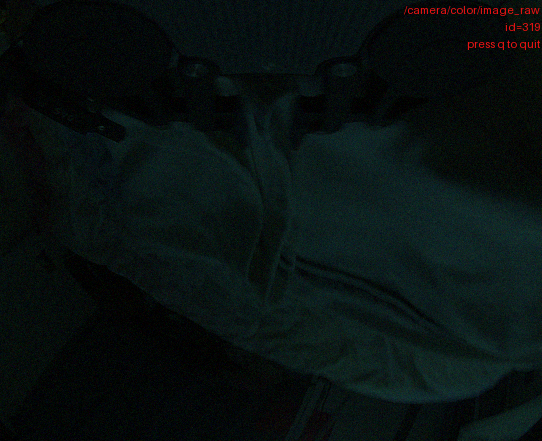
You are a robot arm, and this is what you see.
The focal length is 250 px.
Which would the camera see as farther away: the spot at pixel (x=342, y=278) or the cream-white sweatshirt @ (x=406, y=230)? the spot at pixel (x=342, y=278)
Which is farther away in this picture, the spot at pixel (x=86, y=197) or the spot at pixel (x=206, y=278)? the spot at pixel (x=86, y=197)
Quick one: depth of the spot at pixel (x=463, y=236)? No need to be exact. 14 cm
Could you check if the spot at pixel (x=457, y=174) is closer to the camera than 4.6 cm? no
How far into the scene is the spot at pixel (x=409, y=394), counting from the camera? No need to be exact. 34 cm
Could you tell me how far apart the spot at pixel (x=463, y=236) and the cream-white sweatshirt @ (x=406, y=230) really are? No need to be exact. 5 cm
